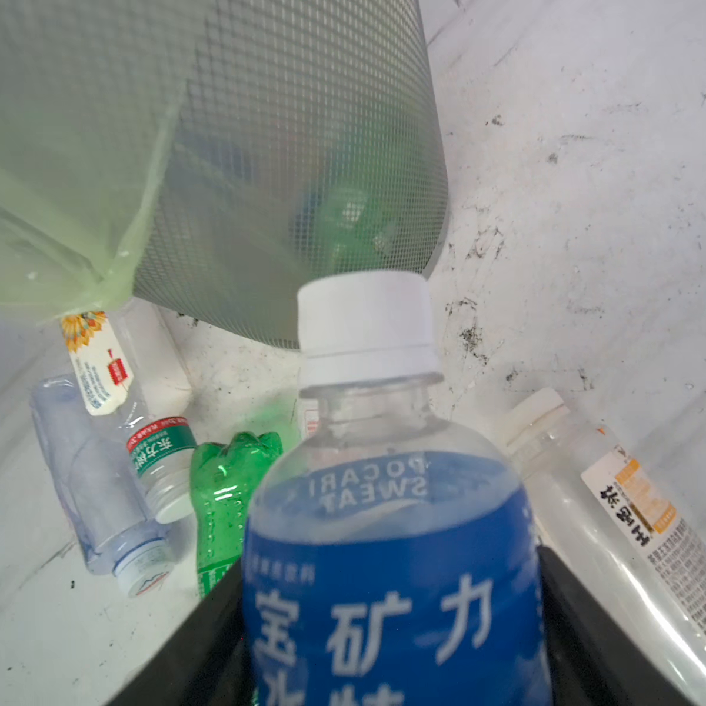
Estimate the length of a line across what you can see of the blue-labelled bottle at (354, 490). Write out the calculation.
True size ≈ 5.0 cm
Opposite edges: (255, 493), (522, 487)
Size in the image = √((522 - 255)² + (493 - 487)²) = 267 px
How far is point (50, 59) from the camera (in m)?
0.080
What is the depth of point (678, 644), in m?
0.166
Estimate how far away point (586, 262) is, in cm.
26.5
